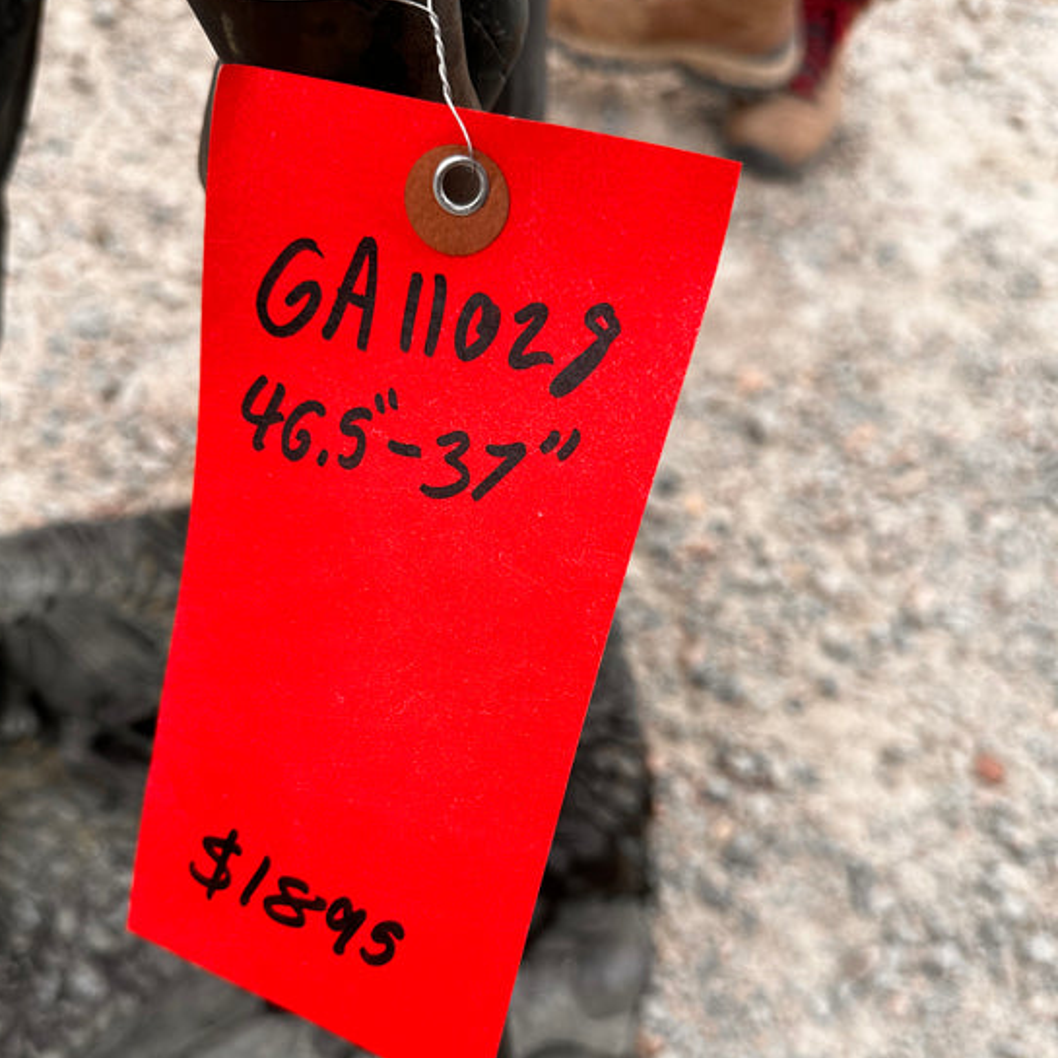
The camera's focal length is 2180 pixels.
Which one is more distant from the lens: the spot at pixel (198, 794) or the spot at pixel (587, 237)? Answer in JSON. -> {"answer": "spot at pixel (198, 794)"}
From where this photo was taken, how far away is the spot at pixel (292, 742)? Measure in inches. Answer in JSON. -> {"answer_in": 11.4}
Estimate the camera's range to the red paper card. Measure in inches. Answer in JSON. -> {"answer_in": 10.8}
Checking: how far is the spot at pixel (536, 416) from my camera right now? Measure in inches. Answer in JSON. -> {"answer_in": 10.4}
